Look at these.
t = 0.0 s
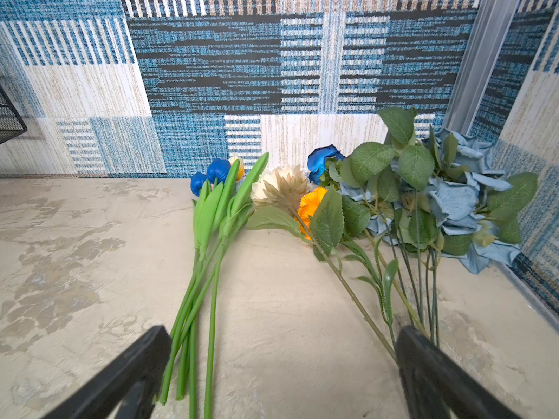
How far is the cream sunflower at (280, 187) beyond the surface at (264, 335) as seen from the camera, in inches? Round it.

3 inches

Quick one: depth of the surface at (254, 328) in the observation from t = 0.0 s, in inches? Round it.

9 inches

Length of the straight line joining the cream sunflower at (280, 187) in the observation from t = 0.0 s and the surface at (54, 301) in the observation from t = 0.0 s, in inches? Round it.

11 inches

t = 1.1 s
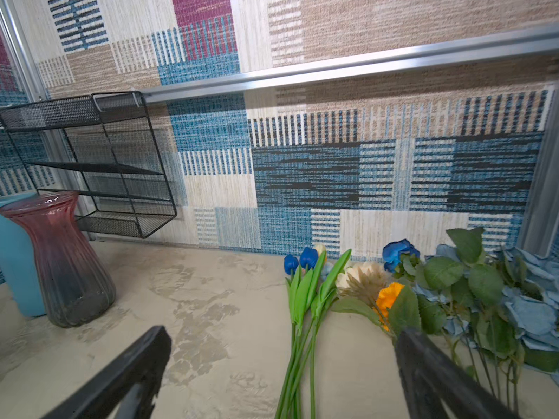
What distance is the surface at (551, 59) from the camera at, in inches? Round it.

14 inches

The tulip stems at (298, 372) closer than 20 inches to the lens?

yes

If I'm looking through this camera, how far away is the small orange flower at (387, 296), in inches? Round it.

15 inches

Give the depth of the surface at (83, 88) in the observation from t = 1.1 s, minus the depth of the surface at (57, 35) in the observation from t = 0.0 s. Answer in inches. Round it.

10 inches

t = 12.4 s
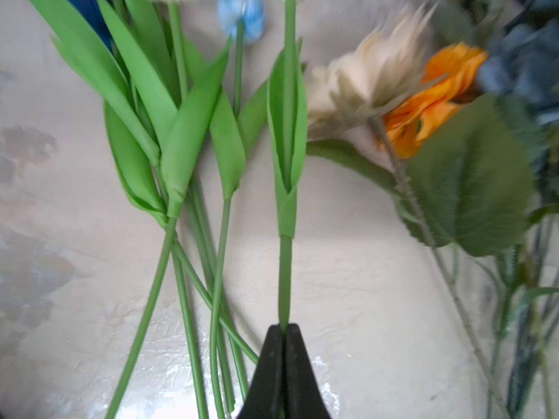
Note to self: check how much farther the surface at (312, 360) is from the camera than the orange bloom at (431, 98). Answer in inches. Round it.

1 inch

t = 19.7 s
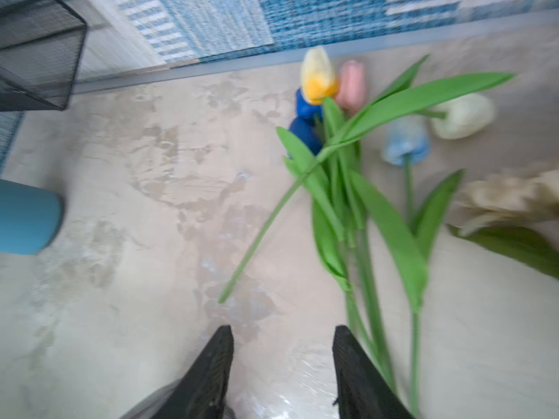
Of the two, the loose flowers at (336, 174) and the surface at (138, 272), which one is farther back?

the surface at (138, 272)

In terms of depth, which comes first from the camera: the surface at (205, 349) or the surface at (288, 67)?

the surface at (205, 349)

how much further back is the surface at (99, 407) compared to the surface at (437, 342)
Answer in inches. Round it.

4 inches

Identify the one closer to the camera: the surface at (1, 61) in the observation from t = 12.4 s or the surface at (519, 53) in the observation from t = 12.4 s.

the surface at (519, 53) in the observation from t = 12.4 s

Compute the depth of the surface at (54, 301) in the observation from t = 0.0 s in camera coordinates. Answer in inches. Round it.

10 inches

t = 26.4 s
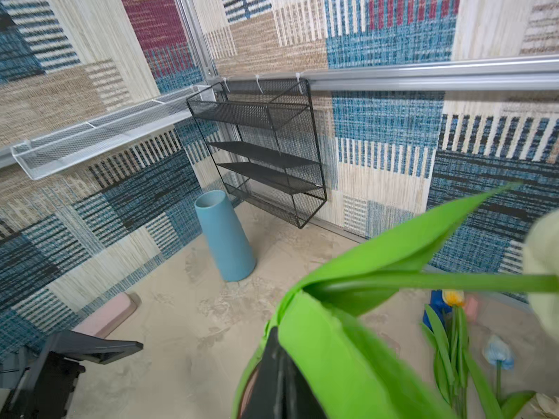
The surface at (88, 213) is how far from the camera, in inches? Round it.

25 inches

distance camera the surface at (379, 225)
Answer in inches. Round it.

24 inches

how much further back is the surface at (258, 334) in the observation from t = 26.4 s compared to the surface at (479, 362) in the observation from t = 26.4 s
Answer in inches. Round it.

4 inches

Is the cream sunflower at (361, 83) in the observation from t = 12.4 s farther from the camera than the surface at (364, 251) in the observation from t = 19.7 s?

no

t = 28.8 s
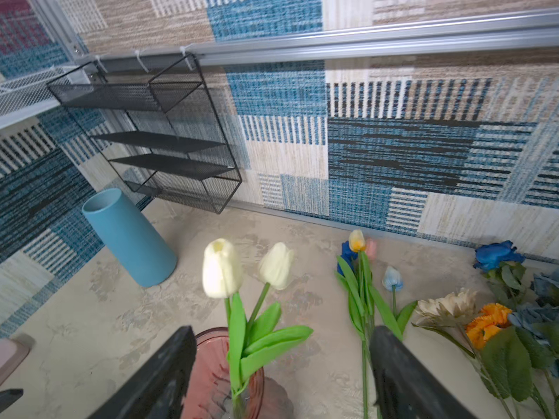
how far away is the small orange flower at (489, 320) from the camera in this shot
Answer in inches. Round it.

14 inches

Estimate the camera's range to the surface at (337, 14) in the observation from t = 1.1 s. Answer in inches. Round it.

17 inches

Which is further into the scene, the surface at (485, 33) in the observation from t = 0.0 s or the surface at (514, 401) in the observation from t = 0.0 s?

the surface at (485, 33) in the observation from t = 0.0 s

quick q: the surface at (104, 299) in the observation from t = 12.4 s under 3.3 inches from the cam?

no

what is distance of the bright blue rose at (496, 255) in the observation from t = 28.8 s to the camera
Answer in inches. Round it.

16 inches

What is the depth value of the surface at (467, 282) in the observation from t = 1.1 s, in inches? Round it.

12 inches

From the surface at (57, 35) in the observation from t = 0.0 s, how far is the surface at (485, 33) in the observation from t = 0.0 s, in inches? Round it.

27 inches

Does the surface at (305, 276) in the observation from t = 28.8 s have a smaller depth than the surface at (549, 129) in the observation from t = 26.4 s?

no

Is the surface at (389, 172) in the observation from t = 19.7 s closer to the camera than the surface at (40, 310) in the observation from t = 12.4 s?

no

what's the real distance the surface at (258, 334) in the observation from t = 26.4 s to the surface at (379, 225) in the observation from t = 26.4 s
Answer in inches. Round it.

15 inches

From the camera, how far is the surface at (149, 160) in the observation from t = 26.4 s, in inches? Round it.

28 inches

